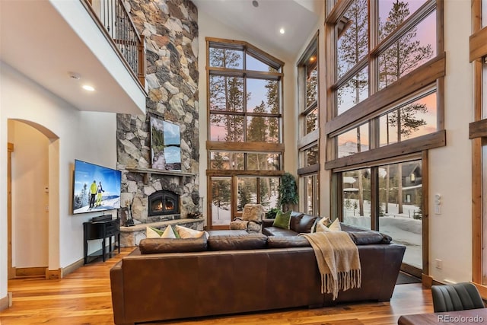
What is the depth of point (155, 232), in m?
3.129
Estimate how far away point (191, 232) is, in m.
3.141
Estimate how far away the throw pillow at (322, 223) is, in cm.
373.7
